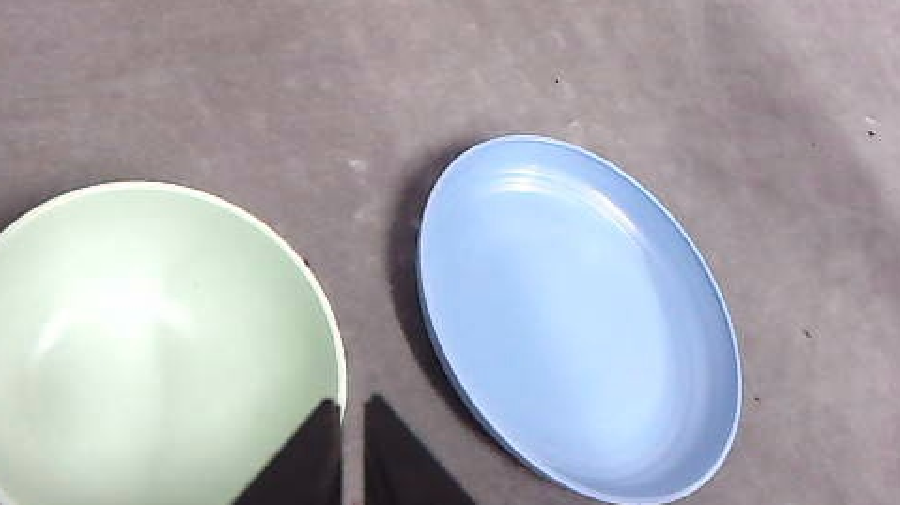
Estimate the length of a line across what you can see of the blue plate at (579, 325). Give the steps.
Actual span ≈ 19.8 cm
Opposite edges: (465, 152), (691, 491)
Span in pixels = √((691 - 465)² + (491 - 152)²) = 407 px
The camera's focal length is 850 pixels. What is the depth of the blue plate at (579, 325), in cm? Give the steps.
Distance from the camera = focal length · actual span / span in pixels = 850 · 19.8 / 407 = 41.4 cm
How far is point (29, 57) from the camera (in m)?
0.387
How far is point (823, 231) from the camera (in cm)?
61.2
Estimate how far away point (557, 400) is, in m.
0.423
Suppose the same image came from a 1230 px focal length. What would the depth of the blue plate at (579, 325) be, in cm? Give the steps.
Distance from the camera = focal length · actual span / span in pixels = 1230 · 19.8 / 407 = 59.8 cm
